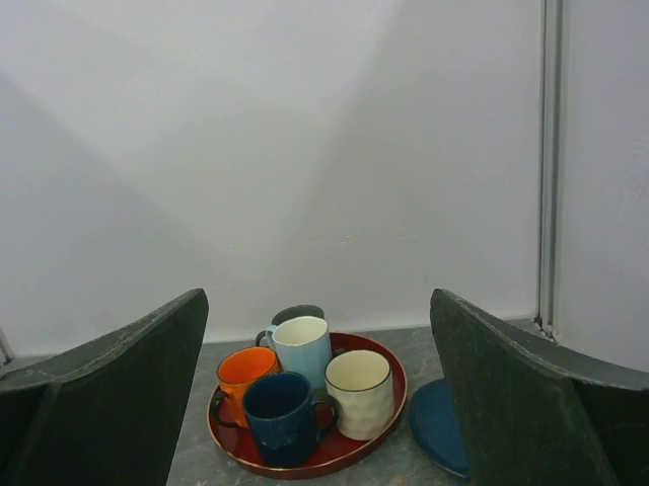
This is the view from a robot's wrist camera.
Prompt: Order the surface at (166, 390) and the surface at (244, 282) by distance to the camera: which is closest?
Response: It looks like the surface at (166, 390) is nearer.

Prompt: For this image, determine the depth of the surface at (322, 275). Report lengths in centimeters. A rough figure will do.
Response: Approximately 79 cm.

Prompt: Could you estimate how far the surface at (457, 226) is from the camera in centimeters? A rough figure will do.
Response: The camera is 73 cm from the surface at (457, 226).

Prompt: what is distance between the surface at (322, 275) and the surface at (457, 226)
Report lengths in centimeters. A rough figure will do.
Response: The distance is about 27 cm.

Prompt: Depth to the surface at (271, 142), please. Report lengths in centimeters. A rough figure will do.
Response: 72 cm.

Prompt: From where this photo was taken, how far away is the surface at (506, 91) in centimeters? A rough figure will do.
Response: It's 66 cm away.

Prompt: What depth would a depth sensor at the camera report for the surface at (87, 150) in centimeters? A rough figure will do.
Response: It's roughly 75 cm from the lens.

